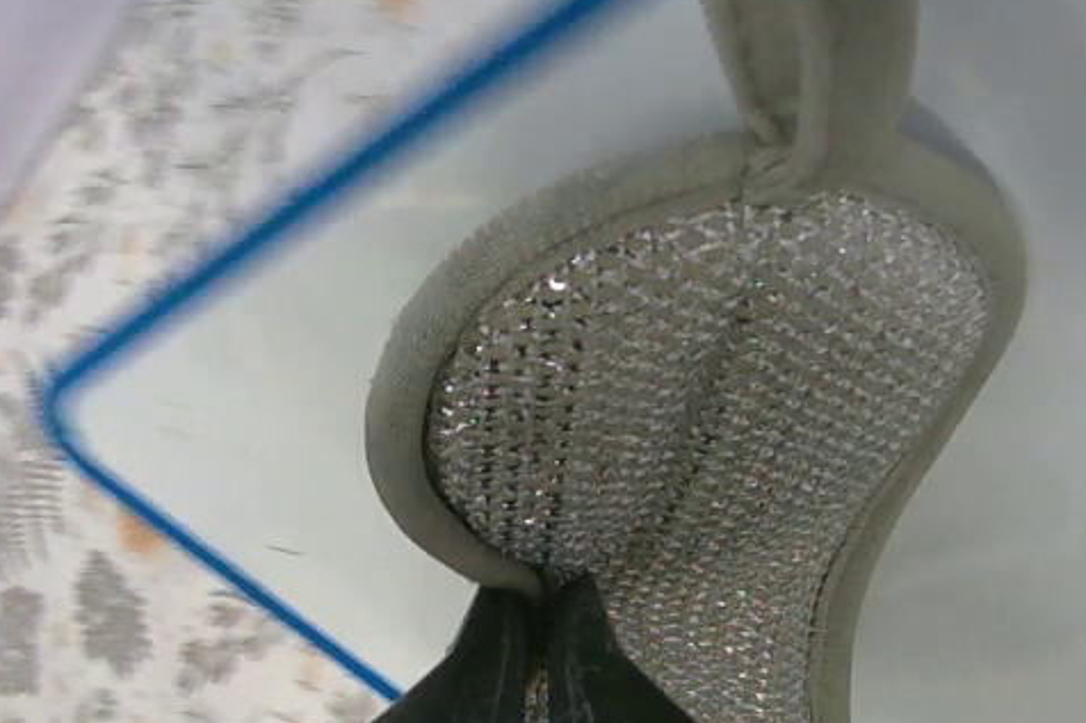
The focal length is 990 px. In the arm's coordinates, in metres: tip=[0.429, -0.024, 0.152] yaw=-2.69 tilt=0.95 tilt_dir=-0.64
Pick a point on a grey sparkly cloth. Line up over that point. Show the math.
Grey sparkly cloth: pixel (694, 391)
Going straight down, the gripper lands at: (841, 506)
Offset right in the image ≈ 0.031 m (measured in the arm's xy plane; from this camera angle, the point appears left of the landing spot)
Offset up in the image ≈ 0.029 m
Image right, in the arm's axes = (cos(yaw), sin(yaw)) = (cos(-2.69), sin(-2.69)) = (-0.900, -0.436)
Image up, in the arm's axes = (-sin(yaw), cos(yaw)) = (0.436, -0.900)
Move = offset right * image right + offset up * image up = 0.031 * (-0.900, -0.436) + 0.029 * (0.436, -0.900) = (-0.015, -0.040) m
Goal = tip + move = (0.429, -0.024) + (-0.015, -0.040) = (0.414, -0.064) m
Length of the move = sqrt((-0.015)^2 + (-0.040)^2) = 0.043 m
Lined up already (within 0.02 m)? 0.043 >= 0.02, so no
